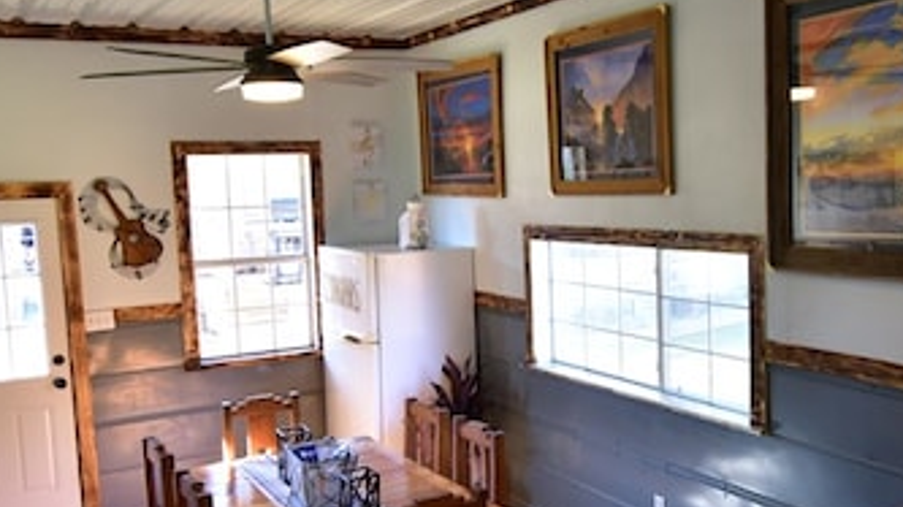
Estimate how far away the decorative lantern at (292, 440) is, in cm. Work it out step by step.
Endpoints: (290, 424), (291, 483)
Real span ≈ 22.9 cm
Span in pixels = sqrt((291 - 290)^2 + (483 - 424)^2) = 59 px
Focal length ≈ 950 px
Depth = focal length * real span / span in pixels = 950 * 22.9 / 59 = 368.7 cm
